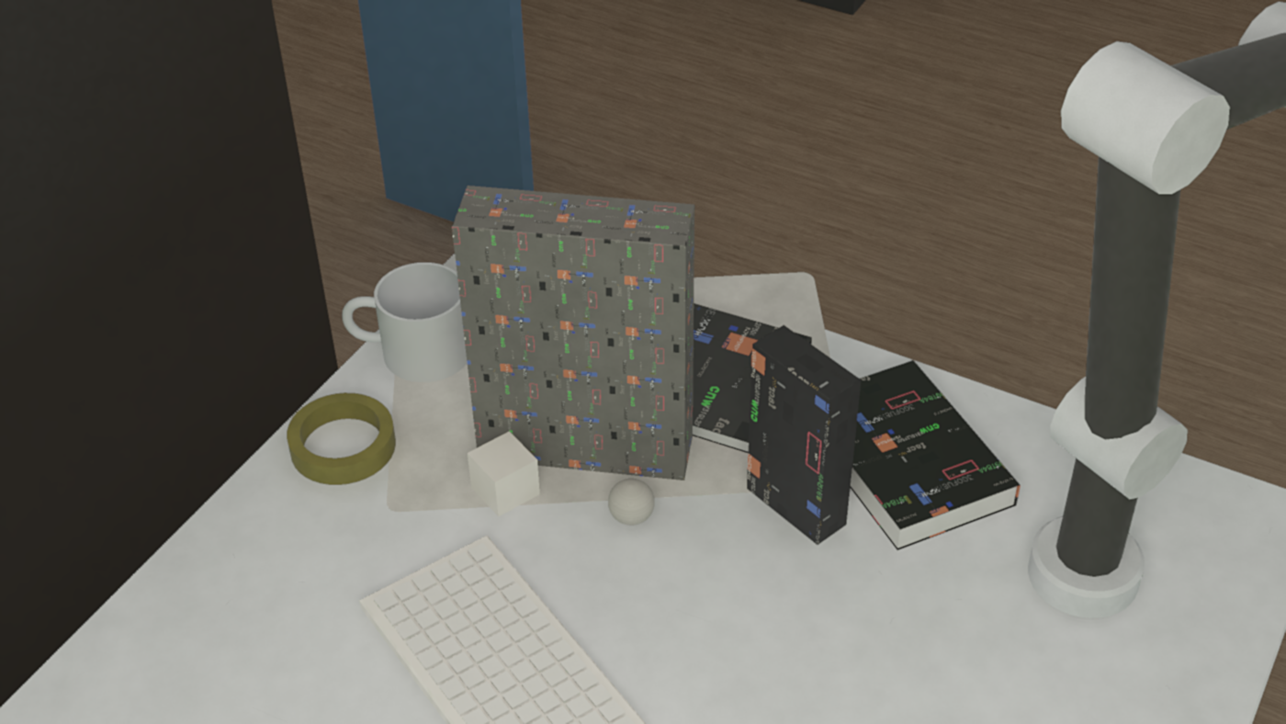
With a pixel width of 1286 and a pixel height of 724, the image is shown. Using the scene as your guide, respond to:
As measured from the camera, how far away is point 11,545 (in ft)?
5.971

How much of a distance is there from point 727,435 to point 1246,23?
2.486 meters

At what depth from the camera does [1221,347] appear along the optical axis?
292.2 centimetres

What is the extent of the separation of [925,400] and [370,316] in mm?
1551

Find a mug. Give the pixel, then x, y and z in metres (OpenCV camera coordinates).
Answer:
(416, 339), at (-0.221, -0.022, 1.684)

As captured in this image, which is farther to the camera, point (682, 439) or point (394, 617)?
point (682, 439)

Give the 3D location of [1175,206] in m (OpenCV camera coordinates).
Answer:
(0.367, -0.107, 1.191)

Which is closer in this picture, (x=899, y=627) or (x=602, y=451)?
(x=899, y=627)

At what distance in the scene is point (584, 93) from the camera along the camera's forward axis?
3507 millimetres

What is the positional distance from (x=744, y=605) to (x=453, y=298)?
1.516ft

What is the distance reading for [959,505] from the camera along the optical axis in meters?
1.553

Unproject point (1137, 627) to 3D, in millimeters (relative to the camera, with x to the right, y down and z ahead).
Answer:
(426, 229, 1486)

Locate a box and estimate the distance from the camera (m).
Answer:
(801, 433), 1.492 m

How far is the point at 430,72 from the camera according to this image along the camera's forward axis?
298.2 centimetres

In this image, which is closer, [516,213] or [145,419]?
[516,213]

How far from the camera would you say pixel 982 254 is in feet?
10.215

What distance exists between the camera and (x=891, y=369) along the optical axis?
1.686 m

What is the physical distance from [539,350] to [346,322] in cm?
28.2

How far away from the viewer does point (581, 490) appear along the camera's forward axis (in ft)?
5.291
